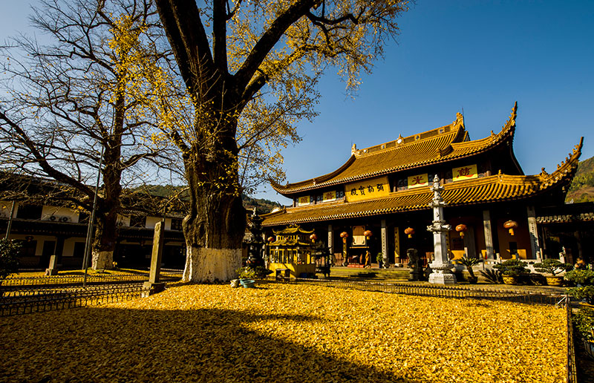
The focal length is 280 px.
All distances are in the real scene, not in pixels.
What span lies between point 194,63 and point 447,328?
9120 millimetres

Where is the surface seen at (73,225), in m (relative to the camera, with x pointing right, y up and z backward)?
(-17.20, -2.60, -21.75)

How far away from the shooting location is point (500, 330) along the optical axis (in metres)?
4.71

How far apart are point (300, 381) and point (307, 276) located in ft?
34.2

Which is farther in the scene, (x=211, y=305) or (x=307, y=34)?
(x=307, y=34)

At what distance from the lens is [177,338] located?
430 centimetres

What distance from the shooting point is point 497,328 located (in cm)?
482

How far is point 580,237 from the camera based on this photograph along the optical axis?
14.5 meters

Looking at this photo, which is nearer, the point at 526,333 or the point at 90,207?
the point at 526,333

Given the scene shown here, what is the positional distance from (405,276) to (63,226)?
24.3m

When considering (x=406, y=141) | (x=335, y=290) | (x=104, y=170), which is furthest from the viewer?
(x=406, y=141)

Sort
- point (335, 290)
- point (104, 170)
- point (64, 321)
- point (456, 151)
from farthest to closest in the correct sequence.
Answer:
1. point (456, 151)
2. point (104, 170)
3. point (335, 290)
4. point (64, 321)

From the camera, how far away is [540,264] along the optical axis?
36.7ft

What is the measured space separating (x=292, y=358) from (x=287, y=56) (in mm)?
10105

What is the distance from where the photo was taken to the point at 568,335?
341 centimetres

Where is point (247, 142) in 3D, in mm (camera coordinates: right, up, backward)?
(-1580, 1556, -9055)

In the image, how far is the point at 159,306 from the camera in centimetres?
611

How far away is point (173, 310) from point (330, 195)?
19191 mm

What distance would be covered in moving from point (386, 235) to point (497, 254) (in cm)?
566

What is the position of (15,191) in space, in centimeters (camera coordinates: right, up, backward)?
(-1378, 2, -1384)

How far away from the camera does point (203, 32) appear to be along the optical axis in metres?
8.87

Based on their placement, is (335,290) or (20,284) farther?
(20,284)

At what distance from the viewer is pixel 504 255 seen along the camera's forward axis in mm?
15375
